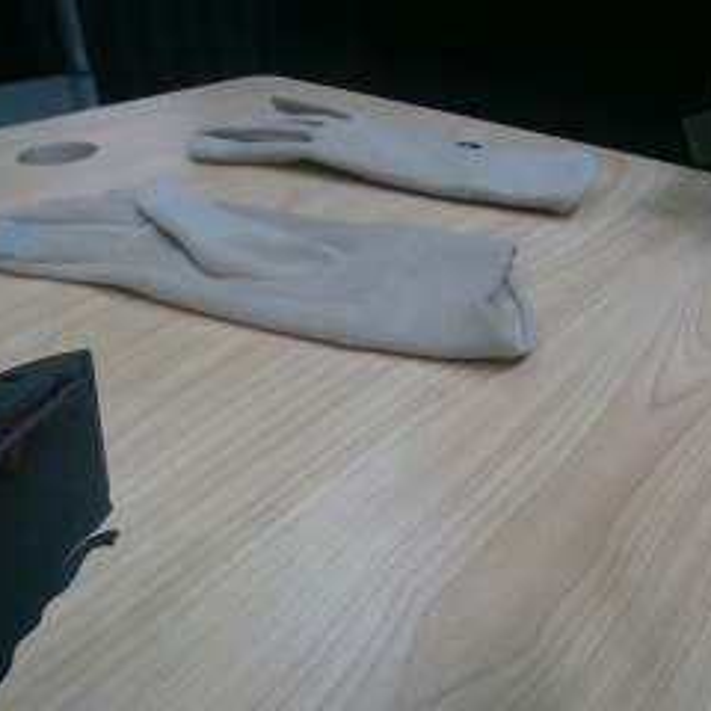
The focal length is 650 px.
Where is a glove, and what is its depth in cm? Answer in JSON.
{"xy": [516, 176], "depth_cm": 34.3}
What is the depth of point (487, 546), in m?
0.161
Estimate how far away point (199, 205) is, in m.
0.285
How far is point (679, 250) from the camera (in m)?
0.298
